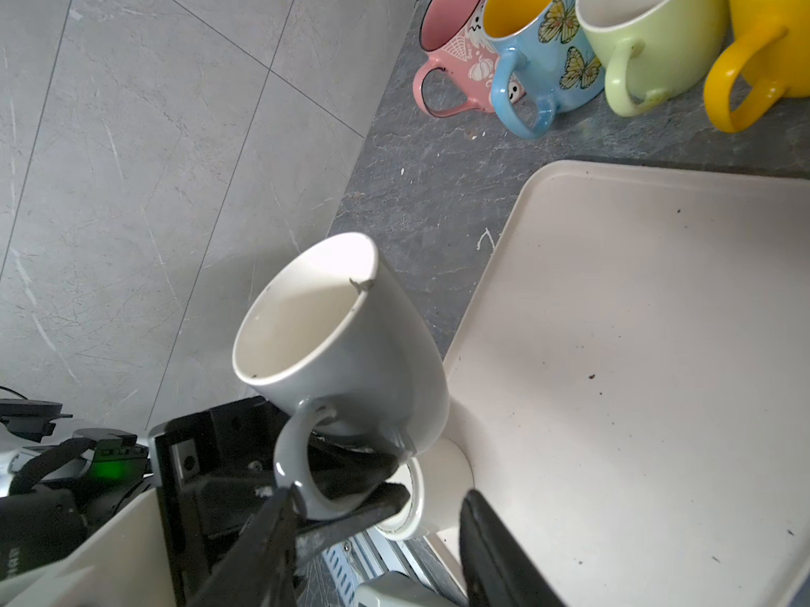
In a horizontally flipped copy of this image, which side of the pink mug @ (457, 47) would the handle @ (730, 121) be on, left or right?
=> Left
If a lamp at the camera lit two equally pale objects, which would get less light, the handle @ (730, 121) or the pink mug @ (457, 47)?
=> The pink mug
Which one, the handle @ (730, 121) or the pink mug @ (457, 47), is not the leftmost of the two?
=> The handle
Were both items moved onto the same ray from the camera without changing their distances, which would be the occluder, the pink mug @ (457, 47) or the handle @ (730, 121)?
=> The handle
